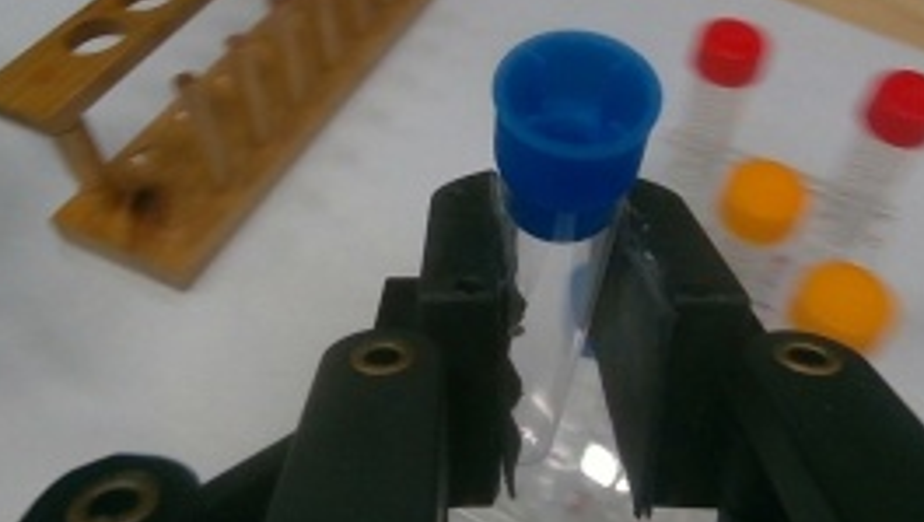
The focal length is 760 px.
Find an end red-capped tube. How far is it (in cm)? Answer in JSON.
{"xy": [729, 43], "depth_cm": 21.7}
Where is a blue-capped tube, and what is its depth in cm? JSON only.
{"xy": [575, 85], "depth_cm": 6.4}
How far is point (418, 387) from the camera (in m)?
0.066
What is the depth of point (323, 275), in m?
0.318
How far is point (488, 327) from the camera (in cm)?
7.4
